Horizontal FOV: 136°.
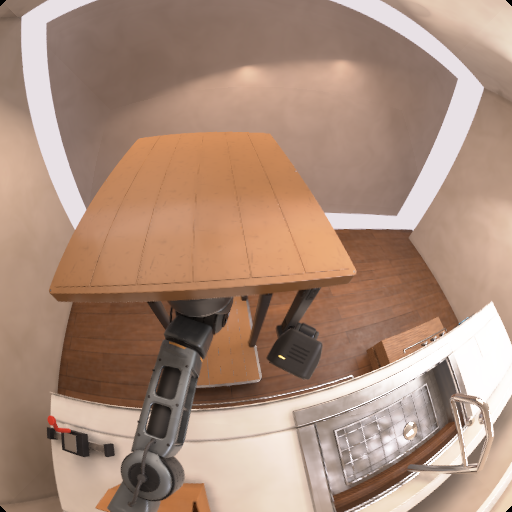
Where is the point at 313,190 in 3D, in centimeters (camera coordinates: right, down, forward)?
(75.1, -85.5, 266.1)

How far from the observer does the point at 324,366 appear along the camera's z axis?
1586 mm

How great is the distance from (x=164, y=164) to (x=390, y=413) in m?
1.38

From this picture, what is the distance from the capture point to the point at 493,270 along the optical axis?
1.42 meters

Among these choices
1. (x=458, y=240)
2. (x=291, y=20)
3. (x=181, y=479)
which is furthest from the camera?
(x=458, y=240)

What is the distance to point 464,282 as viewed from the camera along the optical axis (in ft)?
6.14

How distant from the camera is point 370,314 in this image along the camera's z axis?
1.95 meters

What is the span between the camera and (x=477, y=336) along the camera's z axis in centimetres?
83.0

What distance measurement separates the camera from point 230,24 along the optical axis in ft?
3.49

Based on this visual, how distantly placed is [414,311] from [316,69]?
282.3cm

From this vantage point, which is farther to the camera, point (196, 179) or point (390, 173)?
point (390, 173)

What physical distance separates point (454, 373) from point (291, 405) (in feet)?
3.12

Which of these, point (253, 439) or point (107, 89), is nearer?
point (253, 439)

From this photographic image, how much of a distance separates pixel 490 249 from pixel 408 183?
1.71 m

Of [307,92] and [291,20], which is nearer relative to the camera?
[291,20]

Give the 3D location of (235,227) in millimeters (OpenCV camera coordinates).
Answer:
(-39, -54, 408)

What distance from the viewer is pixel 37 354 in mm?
951

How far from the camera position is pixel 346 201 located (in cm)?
288.4

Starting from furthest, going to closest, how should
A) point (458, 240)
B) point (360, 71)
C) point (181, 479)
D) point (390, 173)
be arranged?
point (390, 173)
point (458, 240)
point (360, 71)
point (181, 479)

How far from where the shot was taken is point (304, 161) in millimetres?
2315

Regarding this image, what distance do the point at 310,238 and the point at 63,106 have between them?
2643 mm

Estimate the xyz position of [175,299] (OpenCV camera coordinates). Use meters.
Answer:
(-0.129, 0.070, 0.324)

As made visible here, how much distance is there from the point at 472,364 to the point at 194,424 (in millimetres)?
1550
